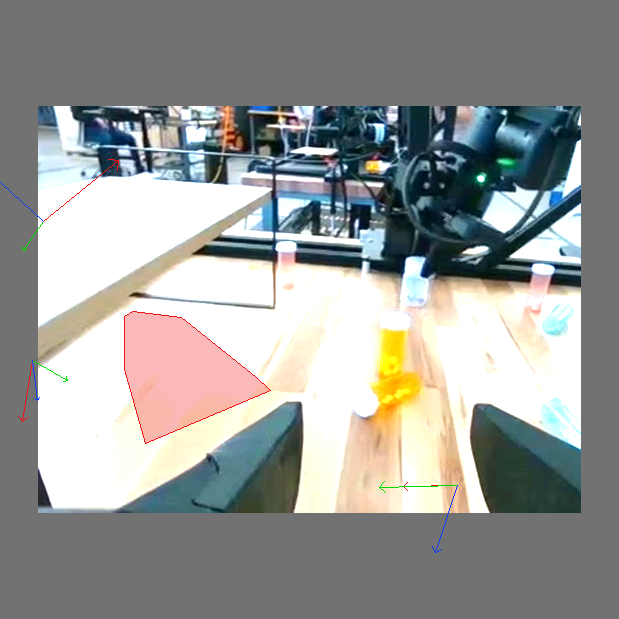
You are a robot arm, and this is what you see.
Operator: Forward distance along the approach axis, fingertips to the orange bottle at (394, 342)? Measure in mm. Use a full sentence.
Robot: Depth-wise, along the approach, the orange bottle at (394, 342) lies in front of the fingers by 297 mm.
